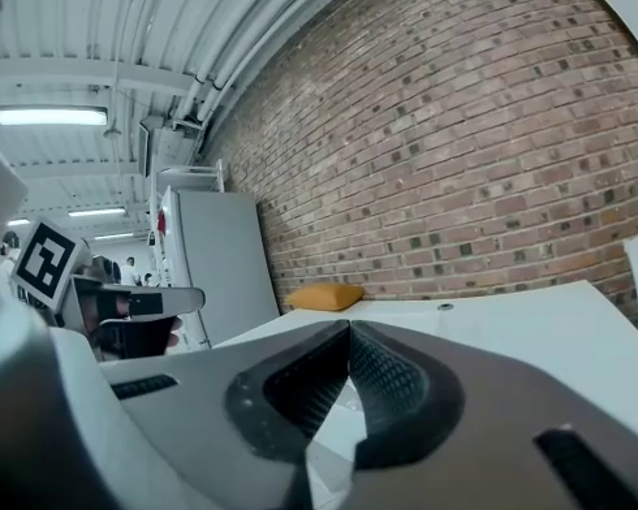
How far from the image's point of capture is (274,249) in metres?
1.384

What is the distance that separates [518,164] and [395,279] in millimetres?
635

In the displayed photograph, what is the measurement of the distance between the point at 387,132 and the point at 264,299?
1201 millimetres

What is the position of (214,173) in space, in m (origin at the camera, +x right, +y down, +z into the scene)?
(-1.035, -0.754, 1.727)

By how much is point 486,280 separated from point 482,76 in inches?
29.26

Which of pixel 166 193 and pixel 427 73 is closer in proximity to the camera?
pixel 427 73

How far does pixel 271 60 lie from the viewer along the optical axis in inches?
43.61

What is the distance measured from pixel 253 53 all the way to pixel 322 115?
35.00 inches

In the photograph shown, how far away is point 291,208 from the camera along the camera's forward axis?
3.871 ft

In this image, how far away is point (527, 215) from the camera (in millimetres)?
412

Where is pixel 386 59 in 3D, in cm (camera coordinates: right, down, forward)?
(27.1, -85.9, 58.3)

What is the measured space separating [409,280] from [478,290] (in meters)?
0.269

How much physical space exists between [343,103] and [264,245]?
42.25 inches

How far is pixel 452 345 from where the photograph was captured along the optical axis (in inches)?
2.94

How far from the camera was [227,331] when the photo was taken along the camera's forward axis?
43.33 inches

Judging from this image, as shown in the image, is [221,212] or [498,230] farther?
[221,212]

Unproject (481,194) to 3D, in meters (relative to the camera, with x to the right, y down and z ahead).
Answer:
(0.538, -0.190, 0.505)

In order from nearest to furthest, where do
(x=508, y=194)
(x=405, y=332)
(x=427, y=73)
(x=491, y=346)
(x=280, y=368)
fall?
(x=280, y=368) < (x=405, y=332) < (x=491, y=346) < (x=508, y=194) < (x=427, y=73)

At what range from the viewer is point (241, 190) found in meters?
1.603

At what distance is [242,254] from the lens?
1.232 meters

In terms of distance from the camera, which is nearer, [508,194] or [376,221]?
[508,194]

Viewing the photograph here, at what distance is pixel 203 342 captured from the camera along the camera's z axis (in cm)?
100.5

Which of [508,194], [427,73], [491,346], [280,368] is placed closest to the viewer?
[280,368]
